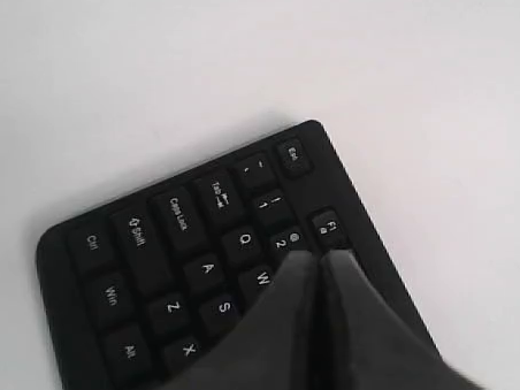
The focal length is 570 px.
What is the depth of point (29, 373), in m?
0.24
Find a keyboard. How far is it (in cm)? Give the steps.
Pixel: (148, 277)
Opposite edges: (47, 314), (375, 230)
Size in pixels = √((375 − 47)² + (314 − 230)²) = 339 px
Actual size ≈ 14.4 cm
Depth = focal length × actual size / size in pixels = 570 × 14.4 / 339 = 24.2 cm
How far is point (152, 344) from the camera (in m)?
0.23
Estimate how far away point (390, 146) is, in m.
0.28
